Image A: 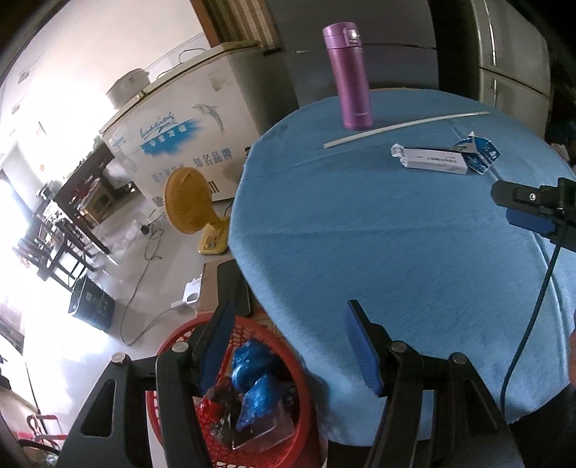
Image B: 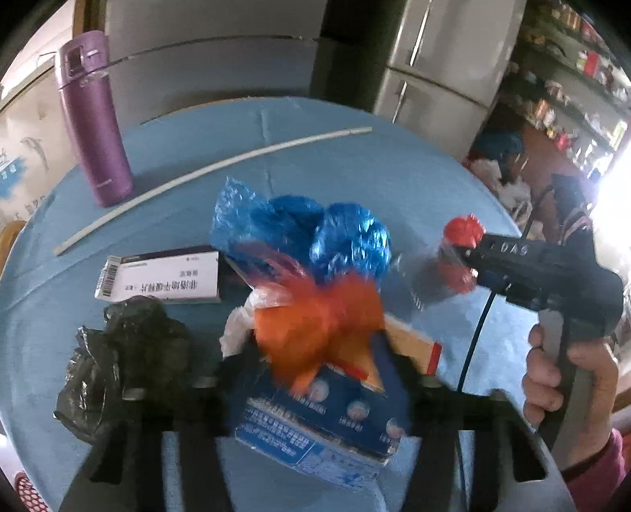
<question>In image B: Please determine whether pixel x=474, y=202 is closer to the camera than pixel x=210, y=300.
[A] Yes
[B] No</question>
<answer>[B] No</answer>
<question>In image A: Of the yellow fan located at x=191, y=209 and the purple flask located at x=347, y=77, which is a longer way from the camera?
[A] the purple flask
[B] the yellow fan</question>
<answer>[B] the yellow fan</answer>
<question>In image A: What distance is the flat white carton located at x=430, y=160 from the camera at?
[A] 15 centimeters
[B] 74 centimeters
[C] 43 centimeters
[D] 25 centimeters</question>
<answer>[D] 25 centimeters</answer>
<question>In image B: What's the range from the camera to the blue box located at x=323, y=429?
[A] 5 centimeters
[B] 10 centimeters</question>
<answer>[B] 10 centimeters</answer>
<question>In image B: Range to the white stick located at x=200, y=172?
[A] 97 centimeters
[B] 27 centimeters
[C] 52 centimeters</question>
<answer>[B] 27 centimeters</answer>
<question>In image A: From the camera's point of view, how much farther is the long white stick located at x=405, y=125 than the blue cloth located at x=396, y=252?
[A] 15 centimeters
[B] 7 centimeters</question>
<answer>[A] 15 centimeters</answer>
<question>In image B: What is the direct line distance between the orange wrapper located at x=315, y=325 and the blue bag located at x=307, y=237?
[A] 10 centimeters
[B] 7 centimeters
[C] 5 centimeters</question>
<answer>[B] 7 centimeters</answer>
